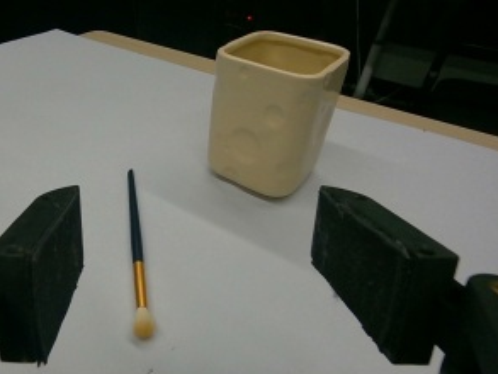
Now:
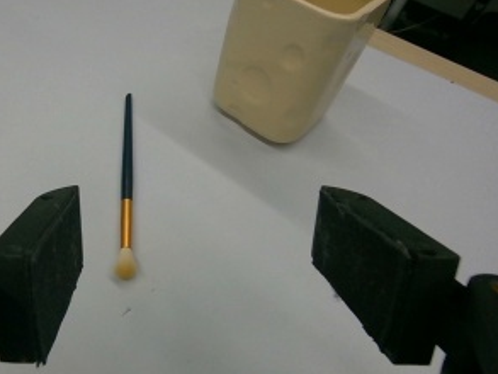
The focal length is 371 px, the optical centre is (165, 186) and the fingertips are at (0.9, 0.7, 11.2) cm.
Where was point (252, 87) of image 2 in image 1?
[242, 148]
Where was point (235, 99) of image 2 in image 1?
[229, 162]
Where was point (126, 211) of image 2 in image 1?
[138, 273]
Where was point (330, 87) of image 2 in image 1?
[313, 139]
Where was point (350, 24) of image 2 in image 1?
[317, 82]
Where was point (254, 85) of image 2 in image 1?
[244, 146]
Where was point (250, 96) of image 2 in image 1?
[242, 156]
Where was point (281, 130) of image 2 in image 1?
[275, 183]
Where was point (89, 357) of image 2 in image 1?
out of view
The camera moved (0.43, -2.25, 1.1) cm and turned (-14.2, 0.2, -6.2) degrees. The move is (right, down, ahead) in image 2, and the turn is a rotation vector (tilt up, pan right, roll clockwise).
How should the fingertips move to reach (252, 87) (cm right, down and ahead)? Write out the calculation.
In image 1: (242, 148)
Lens distortion: small
Without the rotation = (242, 148) rotated by (14.2, -0.2, 6.2) degrees = (254, 60)
Shift in y = 60 − 87 = -27 px
Pixels from centre = 60 − 186 = -126 px
Depth = (focal length × move down − pixels from centre × move ahead) / shift = (371 × (-2.25) − (-126) × 1.1) / (-27) = (-834.75 − (-138.6)) / (-27) = -696.15 / (-27) = 25.8 cm
Right of the camera = (x − centre x) × depth / focal length = (252 − 165) × 25.8 / 371 = 6.1 cm
Down from the camera = (y − centre y) × depth / focal length = (87 − 186) × 25.8 / 371 = -6.9 cm
Offset = (right, down, depth) − fingertips = (6.1, -6.9, 25.8) − (0.9, 0.7, 11.2) = (5.2, -7.6, 14.6) cm
Between the fingers? no
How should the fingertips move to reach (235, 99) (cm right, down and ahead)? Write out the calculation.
In image 1: (229, 162)
Lens distortion: small
Without the rotation = (229, 162) rotated by (14.2, -0.2, 6.2) degrees = (238, 74)
Shift in y = 74 − 99 = -25 px
Pixels from centre = 74 − 186 = -112 px
Depth = (focal length × move down − pixels from centre × move ahead) / shift = (371 × (-2.25) − (-112) × 1.1) / (-25) = (-834.75 − (-123.2)) / (-25) = -711.55 / (-25) = 28.5 cm
Right of the camera = (x − centre x) × depth / focal length = (235 − 165) × 28.5 / 371 = 5.4 cm
Down from the camera = (y − centre y) × depth / focal length = (99 − 186) × 28.5 / 371 = -6.7 cm
Offset = (right, down, depth) − fingertips = (5.4, -6.7, 28.5) − (0.9, 0.7, 11.2) = (4.5, -7.4, 17.3) cm
Between the fingers? no
